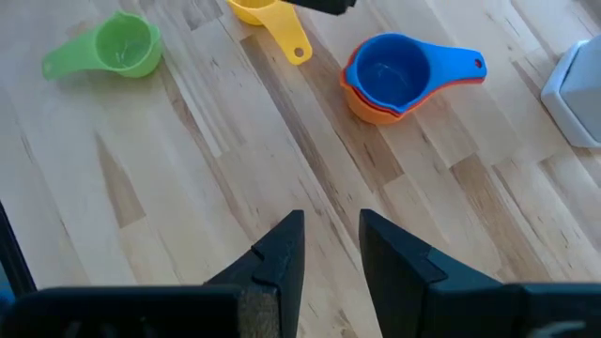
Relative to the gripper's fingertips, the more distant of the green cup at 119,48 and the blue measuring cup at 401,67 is the green cup.
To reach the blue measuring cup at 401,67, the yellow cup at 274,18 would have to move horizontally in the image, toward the right.
